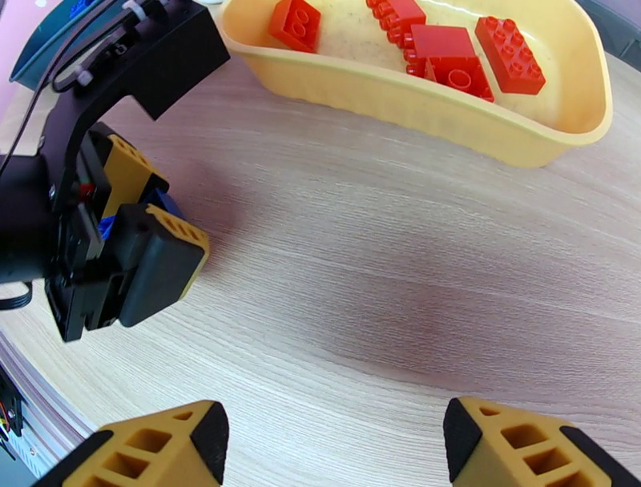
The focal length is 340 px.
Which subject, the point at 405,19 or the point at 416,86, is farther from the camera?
the point at 405,19

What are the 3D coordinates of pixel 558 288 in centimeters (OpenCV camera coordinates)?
(13.8, 2.2, 16.8)

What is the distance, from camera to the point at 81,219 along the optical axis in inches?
3.92

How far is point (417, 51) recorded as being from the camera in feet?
0.549

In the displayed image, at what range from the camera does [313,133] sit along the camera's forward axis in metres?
0.205

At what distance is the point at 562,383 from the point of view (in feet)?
0.516

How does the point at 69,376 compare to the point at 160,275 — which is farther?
the point at 69,376

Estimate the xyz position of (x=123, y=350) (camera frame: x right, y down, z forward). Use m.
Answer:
(-0.149, 0.071, 0.199)

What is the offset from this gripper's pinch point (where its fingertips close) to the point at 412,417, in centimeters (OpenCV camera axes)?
(4.4, 4.4, 7.9)

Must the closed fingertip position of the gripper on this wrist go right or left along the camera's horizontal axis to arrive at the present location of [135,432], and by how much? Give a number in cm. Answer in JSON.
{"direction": "left", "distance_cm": 5.1}

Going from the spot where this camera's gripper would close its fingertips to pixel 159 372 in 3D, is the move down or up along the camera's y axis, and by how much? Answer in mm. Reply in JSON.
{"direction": "down", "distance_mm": 31}

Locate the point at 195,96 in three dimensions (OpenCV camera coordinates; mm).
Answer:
(-106, -121, 226)

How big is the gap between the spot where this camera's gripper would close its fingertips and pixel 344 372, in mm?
91

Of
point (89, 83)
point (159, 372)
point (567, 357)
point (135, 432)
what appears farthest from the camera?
point (159, 372)

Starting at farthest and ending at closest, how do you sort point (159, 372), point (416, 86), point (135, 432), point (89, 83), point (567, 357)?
point (159, 372) > point (567, 357) > point (416, 86) > point (89, 83) > point (135, 432)

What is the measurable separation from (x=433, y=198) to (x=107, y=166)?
0.188 metres

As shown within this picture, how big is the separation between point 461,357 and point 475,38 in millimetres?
228

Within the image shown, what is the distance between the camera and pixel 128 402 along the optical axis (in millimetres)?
192

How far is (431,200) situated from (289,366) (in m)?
0.125

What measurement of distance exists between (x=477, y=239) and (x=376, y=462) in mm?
143

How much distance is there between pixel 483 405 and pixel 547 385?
126 mm

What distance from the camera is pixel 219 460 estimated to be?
8.1 cm

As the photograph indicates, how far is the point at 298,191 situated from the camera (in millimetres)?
199

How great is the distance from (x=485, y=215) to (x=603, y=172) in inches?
4.47

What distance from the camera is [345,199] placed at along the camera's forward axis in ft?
0.639

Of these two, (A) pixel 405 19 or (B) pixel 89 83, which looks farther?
(A) pixel 405 19

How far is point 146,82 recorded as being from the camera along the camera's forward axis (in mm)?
96
